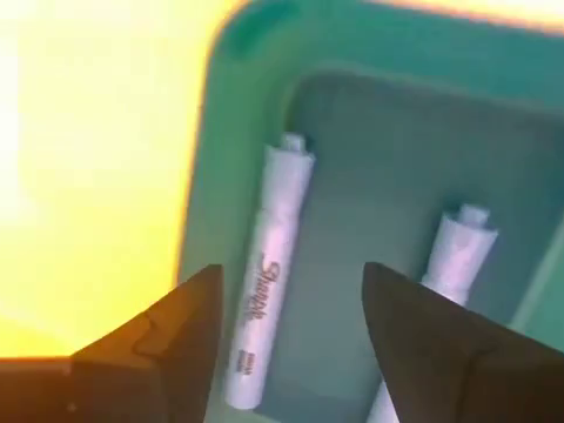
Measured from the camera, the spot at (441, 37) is 13.1 centimetres away.
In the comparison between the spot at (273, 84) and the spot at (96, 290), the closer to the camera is the spot at (273, 84).
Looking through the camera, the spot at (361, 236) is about 15.3 centimetres away.
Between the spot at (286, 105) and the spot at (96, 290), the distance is 13.4 centimetres.
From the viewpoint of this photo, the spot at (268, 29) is 14.1 centimetres away.
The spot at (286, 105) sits 14.7 centimetres from the camera.
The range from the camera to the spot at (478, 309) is 15.1 centimetres.
